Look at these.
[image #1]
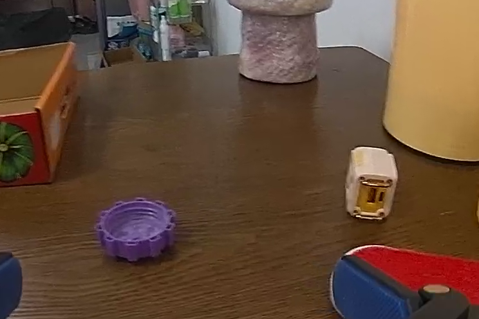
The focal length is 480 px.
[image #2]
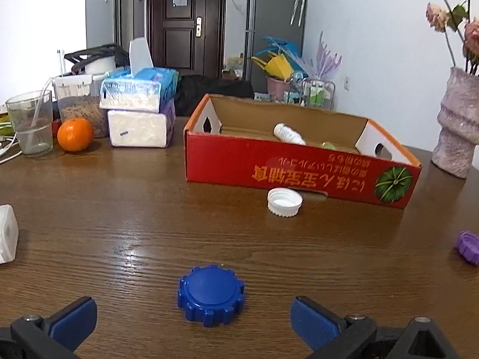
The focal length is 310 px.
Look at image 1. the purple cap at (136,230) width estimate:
0.055 m
